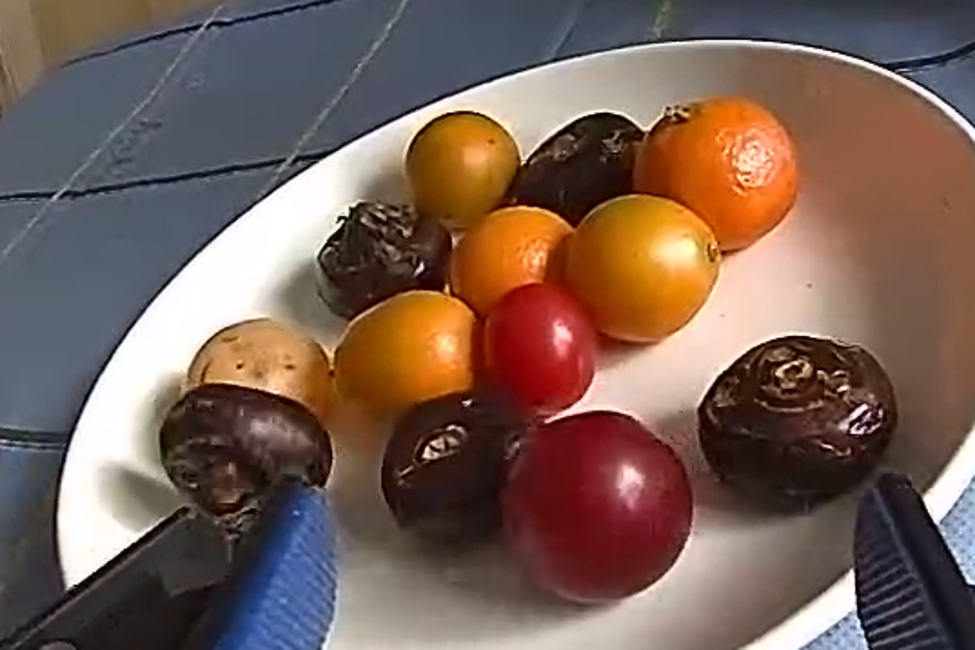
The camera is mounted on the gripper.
How wide is the red fruit at (596, 505), so I know how far to open the claw, in mm? Just the number.

37

For a two-finger grasp, how wide is the orange at (638, 260), in mm? Just the number.

36

Give me the width of the dark brown fruit at (797, 416), please. Measure in mm. Just the number.

42

Could you check which is nearer to the camera, the orange at (638, 260) or the dark brown fruit at (797, 416)?

dark brown fruit

Depth estimate for the white plate at (899, 251), please. Measure in mm. Just the number.

280

Compute the depth of the red fruit at (596, 505) in camera coordinates. Measure in mm. Just the number.

213

